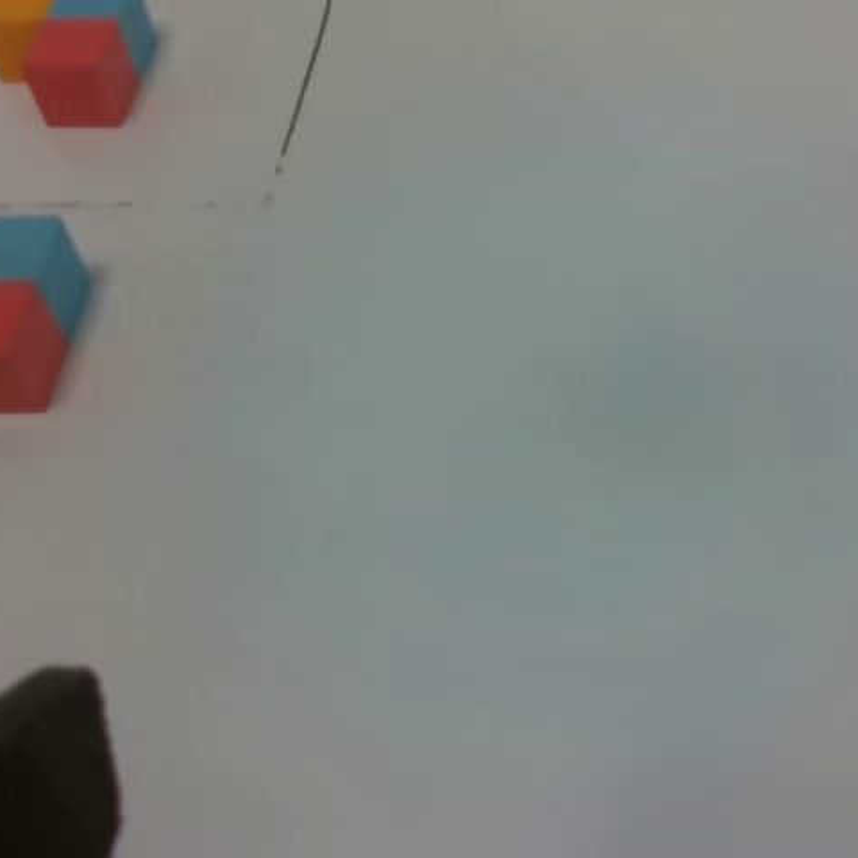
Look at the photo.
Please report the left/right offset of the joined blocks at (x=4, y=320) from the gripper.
left: 8.0 inches
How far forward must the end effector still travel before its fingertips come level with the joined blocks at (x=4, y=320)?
12.8 inches
